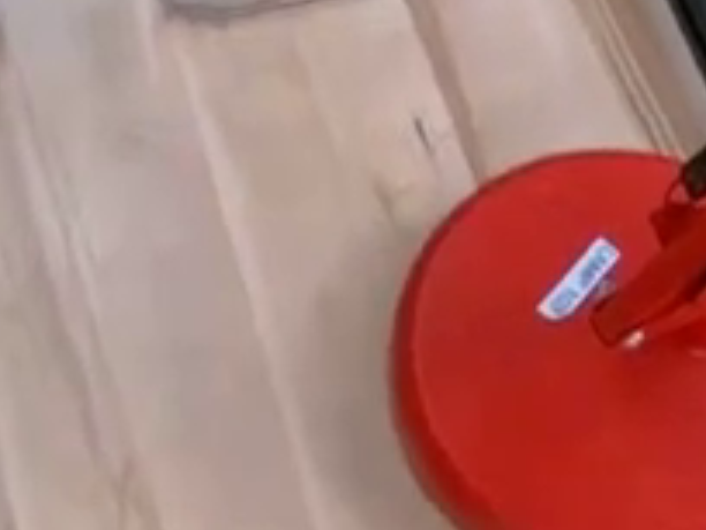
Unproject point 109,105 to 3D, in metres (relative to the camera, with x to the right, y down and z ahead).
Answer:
(-0.088, -0.056, 0.418)

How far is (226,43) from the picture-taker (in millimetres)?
430

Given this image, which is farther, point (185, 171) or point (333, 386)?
point (185, 171)

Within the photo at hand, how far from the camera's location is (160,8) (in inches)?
17.20

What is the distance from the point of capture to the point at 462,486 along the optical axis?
331 mm

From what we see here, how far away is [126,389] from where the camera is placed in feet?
1.21

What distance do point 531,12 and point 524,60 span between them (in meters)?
0.02

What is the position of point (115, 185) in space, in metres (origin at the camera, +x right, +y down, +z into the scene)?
(-0.083, -0.027, 0.404)

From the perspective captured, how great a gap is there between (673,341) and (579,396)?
35mm

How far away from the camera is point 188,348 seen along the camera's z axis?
37.7 cm

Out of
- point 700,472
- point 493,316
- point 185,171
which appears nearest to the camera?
point 700,472

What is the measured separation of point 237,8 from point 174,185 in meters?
0.08

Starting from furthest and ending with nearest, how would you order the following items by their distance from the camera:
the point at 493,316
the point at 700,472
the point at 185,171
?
the point at 185,171
the point at 493,316
the point at 700,472

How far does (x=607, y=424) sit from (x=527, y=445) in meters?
0.03

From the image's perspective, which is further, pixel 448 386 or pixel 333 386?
pixel 333 386

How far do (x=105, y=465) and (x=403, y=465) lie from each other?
0.316 ft

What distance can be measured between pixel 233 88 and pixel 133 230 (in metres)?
0.07

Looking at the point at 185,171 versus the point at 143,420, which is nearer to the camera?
the point at 143,420

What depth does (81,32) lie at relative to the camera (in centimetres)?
43.2

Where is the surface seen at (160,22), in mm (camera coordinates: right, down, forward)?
(-71, -89, 434)

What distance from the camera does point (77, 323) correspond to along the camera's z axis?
380 millimetres

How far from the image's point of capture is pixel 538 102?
418mm

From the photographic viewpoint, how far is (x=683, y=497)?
0.33m
